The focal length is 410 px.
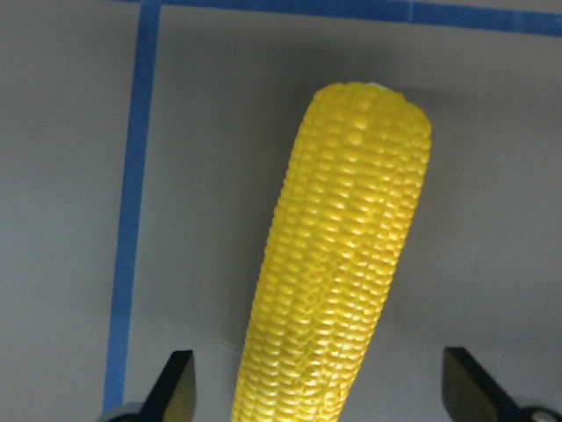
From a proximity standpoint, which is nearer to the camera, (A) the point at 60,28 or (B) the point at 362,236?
(B) the point at 362,236

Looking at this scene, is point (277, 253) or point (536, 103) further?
point (536, 103)

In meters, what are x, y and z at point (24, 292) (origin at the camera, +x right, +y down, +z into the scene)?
(-0.127, 0.040, 0.197)

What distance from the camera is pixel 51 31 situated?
19.1 centimetres

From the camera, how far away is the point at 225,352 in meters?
0.19

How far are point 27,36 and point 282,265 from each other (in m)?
0.16

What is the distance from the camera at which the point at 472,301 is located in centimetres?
18.2

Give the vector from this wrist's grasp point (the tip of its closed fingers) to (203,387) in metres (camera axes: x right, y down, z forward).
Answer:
(-0.050, 0.025, 0.032)

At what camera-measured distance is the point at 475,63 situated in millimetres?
178

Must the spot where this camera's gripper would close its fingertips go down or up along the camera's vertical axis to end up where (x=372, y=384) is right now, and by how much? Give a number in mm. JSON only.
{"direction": "down", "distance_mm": 22}

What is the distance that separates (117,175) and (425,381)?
0.562 feet

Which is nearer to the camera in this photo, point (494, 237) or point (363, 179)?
point (363, 179)

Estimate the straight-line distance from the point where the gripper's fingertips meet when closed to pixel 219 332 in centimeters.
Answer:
5.2

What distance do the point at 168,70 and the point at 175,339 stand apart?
4.95 inches

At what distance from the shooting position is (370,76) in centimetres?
18.1

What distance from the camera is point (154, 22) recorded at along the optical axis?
7.36 inches

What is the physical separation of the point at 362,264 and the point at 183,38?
130mm

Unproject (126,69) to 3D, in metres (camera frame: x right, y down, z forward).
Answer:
(-0.073, -0.065, 0.189)

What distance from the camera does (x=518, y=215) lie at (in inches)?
7.05

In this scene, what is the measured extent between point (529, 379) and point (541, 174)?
0.09 m

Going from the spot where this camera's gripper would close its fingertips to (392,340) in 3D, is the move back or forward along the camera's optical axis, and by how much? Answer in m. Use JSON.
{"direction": "forward", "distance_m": 0.025}

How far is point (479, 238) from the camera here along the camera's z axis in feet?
0.59

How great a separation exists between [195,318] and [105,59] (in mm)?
128

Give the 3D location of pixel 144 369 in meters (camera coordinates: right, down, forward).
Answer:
(-0.067, 0.076, 0.194)

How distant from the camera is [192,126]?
0.615 feet
